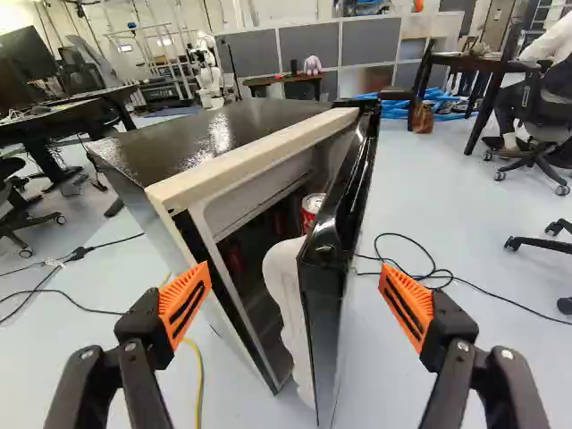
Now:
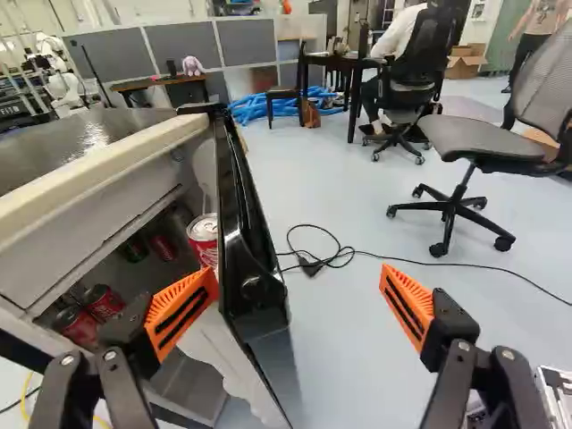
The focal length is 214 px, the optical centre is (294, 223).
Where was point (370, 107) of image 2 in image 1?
[505, 117]
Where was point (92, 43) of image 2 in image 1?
[235, 42]
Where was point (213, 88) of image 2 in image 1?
[326, 87]
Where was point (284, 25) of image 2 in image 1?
[412, 24]
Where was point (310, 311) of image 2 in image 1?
[389, 323]
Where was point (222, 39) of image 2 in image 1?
[344, 39]
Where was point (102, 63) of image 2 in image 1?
[240, 60]
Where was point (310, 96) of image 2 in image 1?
[426, 99]
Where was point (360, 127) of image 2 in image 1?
[485, 138]
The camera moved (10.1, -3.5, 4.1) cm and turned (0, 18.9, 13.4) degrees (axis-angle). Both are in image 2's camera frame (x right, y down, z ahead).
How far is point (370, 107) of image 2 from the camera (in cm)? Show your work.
In image 1: (505, 117)
Lens distortion: too large to triangulate
Depth by eye ≈ 209.3 cm
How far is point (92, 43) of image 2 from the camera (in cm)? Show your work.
In image 1: (235, 42)
Lens distortion: too large to triangulate
Depth by eye ≈ 227.8 cm
